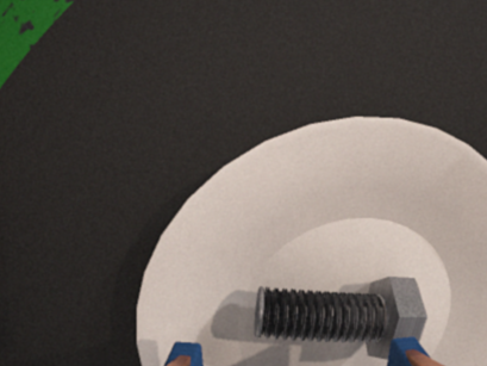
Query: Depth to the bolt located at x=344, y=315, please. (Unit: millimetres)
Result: 113 mm.
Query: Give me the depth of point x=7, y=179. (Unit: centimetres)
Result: 13.5 cm.
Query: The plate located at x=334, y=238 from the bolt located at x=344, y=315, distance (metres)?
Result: 0.031 m.
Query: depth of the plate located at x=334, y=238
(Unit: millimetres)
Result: 132 mm.
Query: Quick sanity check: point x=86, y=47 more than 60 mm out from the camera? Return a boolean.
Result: True
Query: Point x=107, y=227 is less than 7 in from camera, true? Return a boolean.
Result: True
